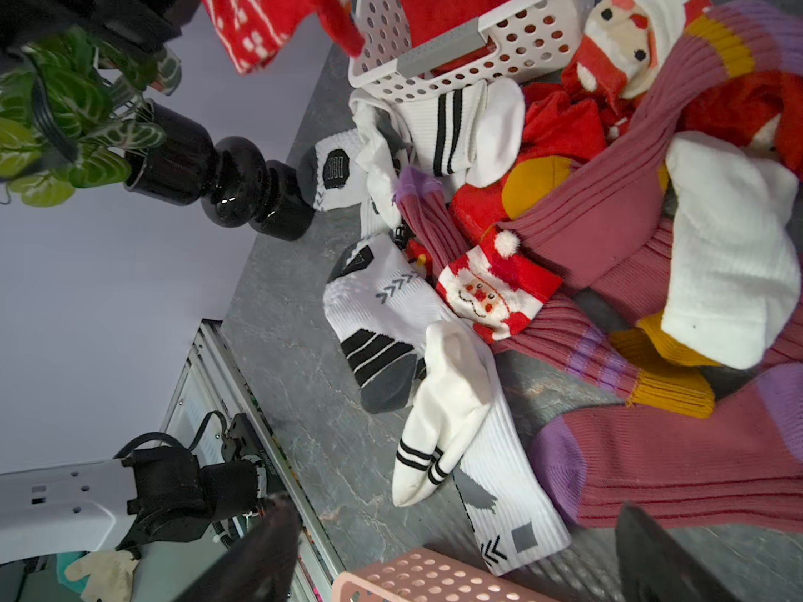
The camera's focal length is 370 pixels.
Figure out whether the white sock at pixel column 736, row 276 lies left or right of the hand.
For the white sock at pixel column 736, row 276, it's right.
how much further forward from the fingertips to the white sock at pixel column 736, row 276
About 12.9cm.
The white sock at pixel column 736, row 276 relative to the end effector axis, up/down, as seen from the wrist camera?
Around 1.7cm up, I think.
